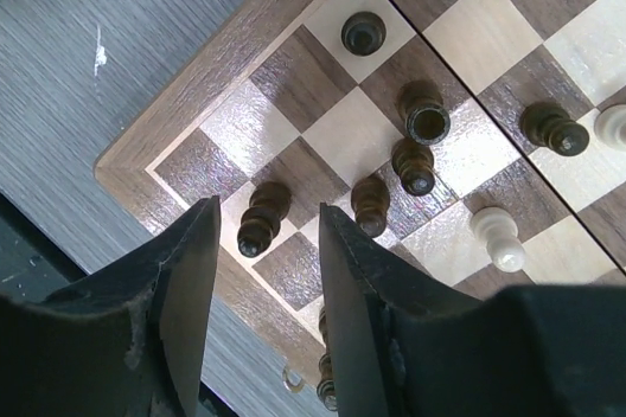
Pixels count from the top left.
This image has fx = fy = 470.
Q1. Suppose the image is cut in two down the middle and only the left piece is saved. Is the part of the checked wooden chessboard at (528, 11) in the saved piece?
A1. no

Q2. If you faced the camera, which of your ears, right or left, would be farther from the checked wooden chessboard at (528, 11)?
A2. right

